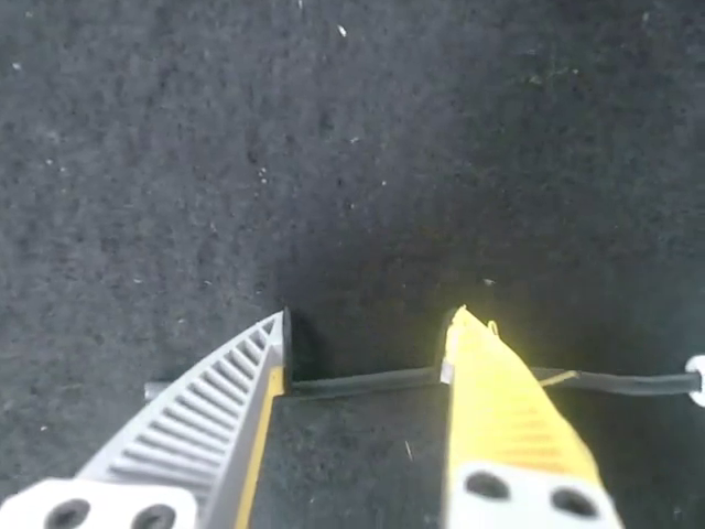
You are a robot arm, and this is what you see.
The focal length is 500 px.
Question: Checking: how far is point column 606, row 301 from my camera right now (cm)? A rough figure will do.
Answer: 13 centimeters, roughly.

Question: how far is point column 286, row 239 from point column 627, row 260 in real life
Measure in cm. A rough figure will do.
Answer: Around 9 centimeters.

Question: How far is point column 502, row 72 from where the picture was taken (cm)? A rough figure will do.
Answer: I'd say 12 centimeters.

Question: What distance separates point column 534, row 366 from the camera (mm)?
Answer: It's about 130 millimeters away.

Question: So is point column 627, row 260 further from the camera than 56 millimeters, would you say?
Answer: Yes

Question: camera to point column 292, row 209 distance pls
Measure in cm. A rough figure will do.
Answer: Point column 292, row 209 sits about 12 centimeters away.

